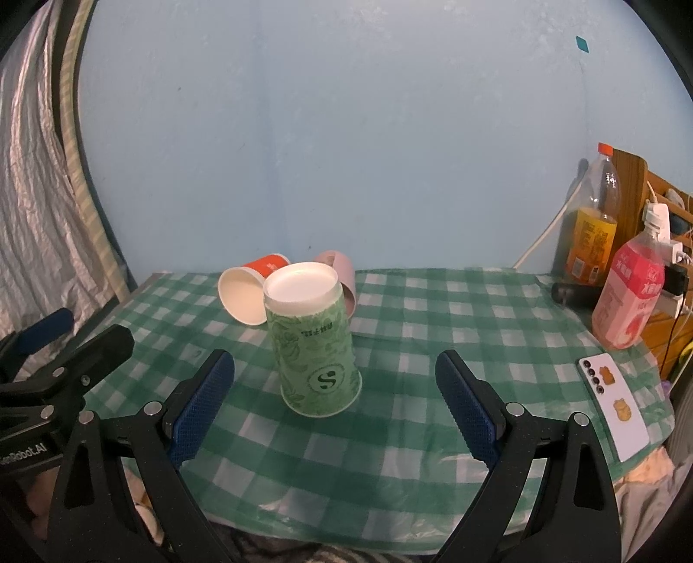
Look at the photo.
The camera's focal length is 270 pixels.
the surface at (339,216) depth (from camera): 43 cm
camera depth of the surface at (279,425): 23 cm
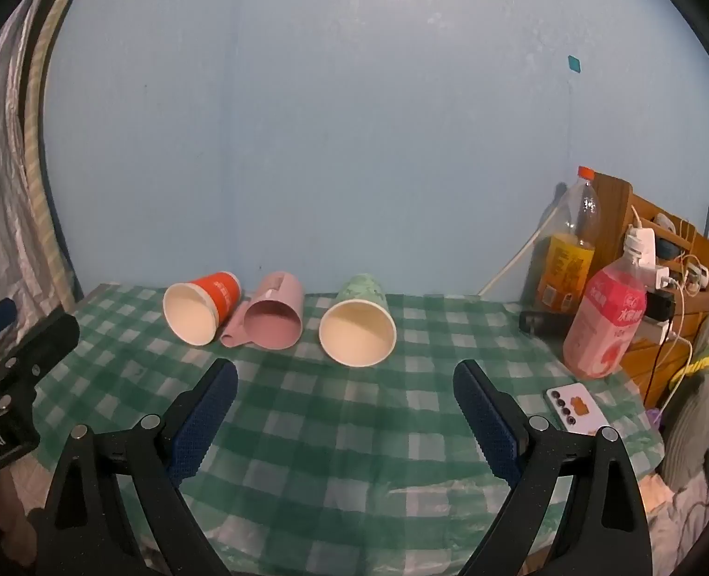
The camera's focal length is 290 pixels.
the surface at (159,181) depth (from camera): 39 cm
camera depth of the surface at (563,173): 37 cm
